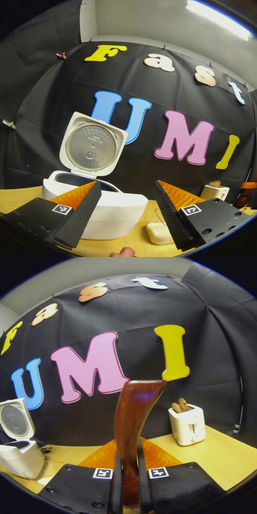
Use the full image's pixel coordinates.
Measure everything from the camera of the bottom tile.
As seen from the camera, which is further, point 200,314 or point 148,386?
point 200,314

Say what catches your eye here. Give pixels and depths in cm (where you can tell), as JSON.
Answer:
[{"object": "cooker", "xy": [18, 458]}, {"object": "dark wooden spoon", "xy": [134, 421], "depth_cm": 7.1}, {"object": "white toaster", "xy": [187, 424], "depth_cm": 37.6}, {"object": "table", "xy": [228, 460]}]

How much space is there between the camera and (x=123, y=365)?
507mm

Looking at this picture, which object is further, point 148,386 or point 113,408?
point 113,408

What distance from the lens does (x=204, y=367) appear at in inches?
19.79

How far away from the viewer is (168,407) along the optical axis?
1.835ft

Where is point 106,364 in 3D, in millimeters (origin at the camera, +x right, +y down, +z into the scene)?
(-99, -107, 503)

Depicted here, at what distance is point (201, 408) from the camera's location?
0.536 metres

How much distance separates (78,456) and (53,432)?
23.8 centimetres

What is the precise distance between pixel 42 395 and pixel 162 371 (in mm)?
657

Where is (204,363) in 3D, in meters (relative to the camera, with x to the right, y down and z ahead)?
(0.400, -0.132, 0.500)

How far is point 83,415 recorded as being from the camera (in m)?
0.543

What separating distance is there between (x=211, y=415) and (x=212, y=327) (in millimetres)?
590

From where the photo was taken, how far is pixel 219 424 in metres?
0.497

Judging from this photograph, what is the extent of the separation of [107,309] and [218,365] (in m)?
0.696

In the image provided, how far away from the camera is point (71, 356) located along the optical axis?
1.613 feet

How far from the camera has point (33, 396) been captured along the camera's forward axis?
1.633ft
